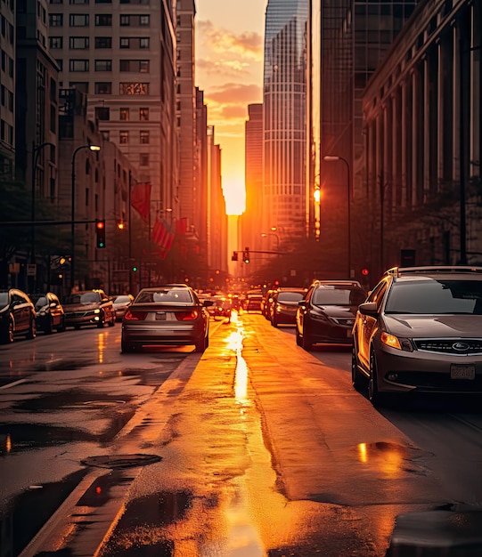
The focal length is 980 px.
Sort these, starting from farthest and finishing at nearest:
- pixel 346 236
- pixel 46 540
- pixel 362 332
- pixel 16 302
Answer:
1. pixel 346 236
2. pixel 16 302
3. pixel 362 332
4. pixel 46 540

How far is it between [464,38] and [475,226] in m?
13.0

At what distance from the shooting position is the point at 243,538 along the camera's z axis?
5.86 metres

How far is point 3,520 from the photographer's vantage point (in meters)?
6.39

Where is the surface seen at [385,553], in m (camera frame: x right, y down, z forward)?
(0.81, 1.54, 5.51)

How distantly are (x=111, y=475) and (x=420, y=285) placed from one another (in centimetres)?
709

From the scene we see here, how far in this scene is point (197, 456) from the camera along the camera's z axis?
29.3 feet

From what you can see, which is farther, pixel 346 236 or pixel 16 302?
pixel 346 236

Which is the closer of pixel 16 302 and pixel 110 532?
pixel 110 532

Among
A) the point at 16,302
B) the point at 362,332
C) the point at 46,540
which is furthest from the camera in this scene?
the point at 16,302

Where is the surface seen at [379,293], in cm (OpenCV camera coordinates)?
(207, 22, 1475)

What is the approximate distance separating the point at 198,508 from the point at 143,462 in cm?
202

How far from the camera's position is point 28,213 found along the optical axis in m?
55.9

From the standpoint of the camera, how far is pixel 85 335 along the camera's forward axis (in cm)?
3822

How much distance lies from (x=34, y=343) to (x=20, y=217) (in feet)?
85.2

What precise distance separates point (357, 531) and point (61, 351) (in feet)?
69.1

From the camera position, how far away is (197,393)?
14.6m

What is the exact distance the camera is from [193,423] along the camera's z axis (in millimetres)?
11250

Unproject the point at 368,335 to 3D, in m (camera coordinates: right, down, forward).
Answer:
(1.82, 0.81, 14.09)

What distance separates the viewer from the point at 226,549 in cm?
561

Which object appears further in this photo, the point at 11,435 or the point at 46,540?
the point at 11,435

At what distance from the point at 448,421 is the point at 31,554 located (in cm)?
708

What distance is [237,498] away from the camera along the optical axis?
706 cm
